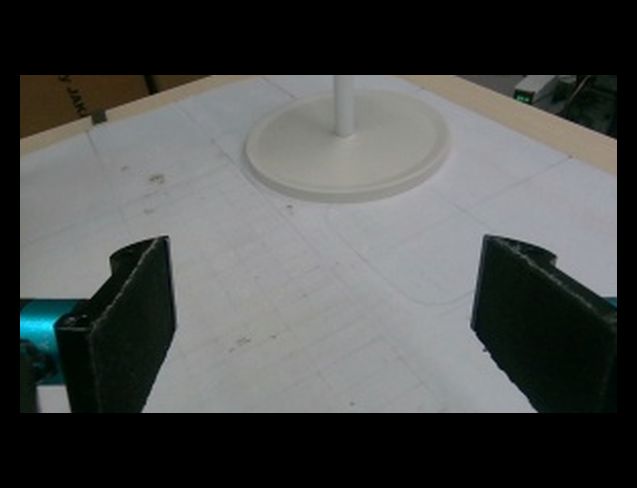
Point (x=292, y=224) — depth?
Approximately 37.9 cm

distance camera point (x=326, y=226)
Approximately 37.4 cm

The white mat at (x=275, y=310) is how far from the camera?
Approximately 31.0 cm

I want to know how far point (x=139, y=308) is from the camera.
Approximately 8.0 cm

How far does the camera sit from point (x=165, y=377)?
Approximately 27.5 cm

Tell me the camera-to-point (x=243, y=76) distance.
Approximately 69.2 cm

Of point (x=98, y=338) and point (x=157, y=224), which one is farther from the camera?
Point (x=157, y=224)

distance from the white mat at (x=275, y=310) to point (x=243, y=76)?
Approximately 50.2 cm

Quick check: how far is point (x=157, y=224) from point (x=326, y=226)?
Approximately 15.6 cm

